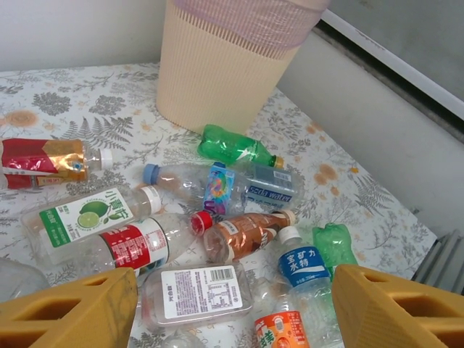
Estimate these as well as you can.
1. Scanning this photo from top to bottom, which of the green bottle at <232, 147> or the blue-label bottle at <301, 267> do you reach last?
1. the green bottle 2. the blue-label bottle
2. the blue-label bottle
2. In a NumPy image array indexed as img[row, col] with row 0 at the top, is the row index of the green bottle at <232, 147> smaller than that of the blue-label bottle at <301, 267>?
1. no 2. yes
2. yes
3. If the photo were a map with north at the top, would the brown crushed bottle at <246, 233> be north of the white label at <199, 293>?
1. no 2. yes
2. yes
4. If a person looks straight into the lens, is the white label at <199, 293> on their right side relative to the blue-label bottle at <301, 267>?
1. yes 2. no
1. yes
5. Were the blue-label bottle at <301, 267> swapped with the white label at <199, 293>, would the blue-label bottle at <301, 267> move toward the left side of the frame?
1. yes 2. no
1. yes
